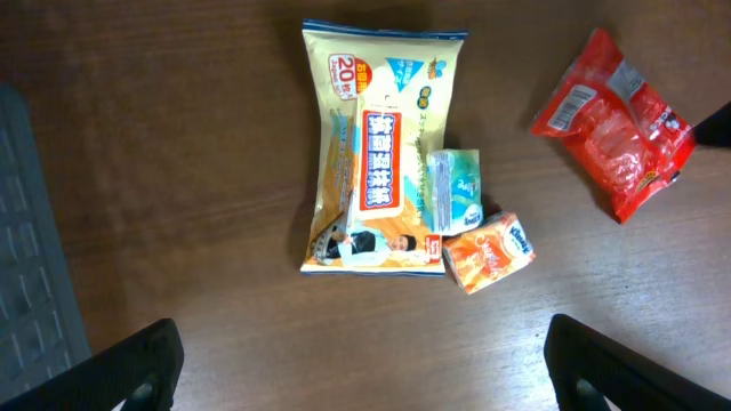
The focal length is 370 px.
1. In camera-relative terms, what left/right, up/down and forward/back movement carries the yellow packet @ 382,70 to the position of the green packet @ 452,206? Answer in centimetres.
right by 6.1, down by 10.8, forward by 2.3
2. Is the green packet @ 452,206 more than 3 centimeters in width?
yep
